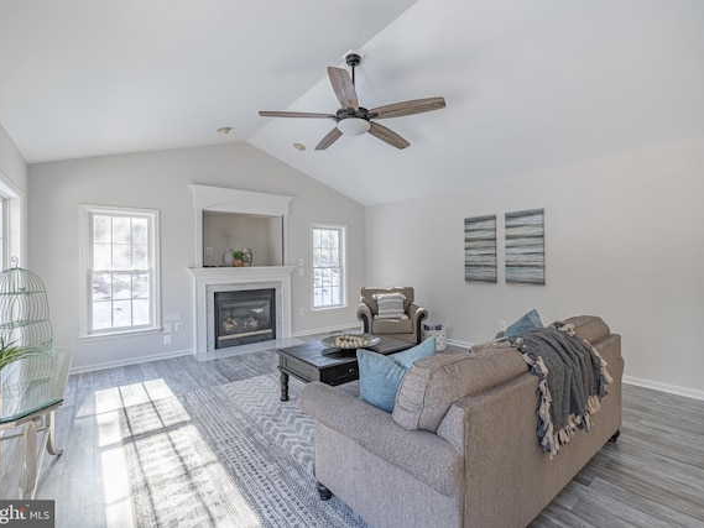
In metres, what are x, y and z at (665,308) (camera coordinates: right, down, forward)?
(3.13, 0.44, 3.40)

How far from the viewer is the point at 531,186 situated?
4446 mm

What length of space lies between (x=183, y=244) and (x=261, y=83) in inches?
109

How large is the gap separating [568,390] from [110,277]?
17.2 ft

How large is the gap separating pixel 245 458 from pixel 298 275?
13.4 feet

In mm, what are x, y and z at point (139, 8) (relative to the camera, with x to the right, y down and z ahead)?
(-1195, -1443, 2031)

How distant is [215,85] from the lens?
3262mm

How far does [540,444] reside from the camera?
1633 millimetres

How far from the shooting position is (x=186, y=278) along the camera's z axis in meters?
5.23

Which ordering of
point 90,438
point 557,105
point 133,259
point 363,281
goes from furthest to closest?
1. point 363,281
2. point 133,259
3. point 557,105
4. point 90,438

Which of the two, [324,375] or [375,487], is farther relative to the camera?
[324,375]

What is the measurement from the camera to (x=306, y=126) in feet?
15.5

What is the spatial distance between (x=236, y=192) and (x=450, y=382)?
16.5 feet

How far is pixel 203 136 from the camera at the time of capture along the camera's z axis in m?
4.83

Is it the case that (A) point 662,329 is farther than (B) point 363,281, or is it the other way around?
(B) point 363,281

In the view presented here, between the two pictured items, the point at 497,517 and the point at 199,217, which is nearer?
the point at 497,517

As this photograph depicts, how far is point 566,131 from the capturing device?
11.8 feet

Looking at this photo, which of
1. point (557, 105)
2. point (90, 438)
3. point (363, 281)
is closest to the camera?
point (90, 438)

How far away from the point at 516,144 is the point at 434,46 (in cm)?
165

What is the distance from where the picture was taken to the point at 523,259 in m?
4.52

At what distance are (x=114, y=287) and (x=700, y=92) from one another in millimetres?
6553

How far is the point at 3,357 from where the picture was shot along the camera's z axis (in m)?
1.94

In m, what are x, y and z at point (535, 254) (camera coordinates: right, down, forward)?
(2.34, -0.13, 4.41)
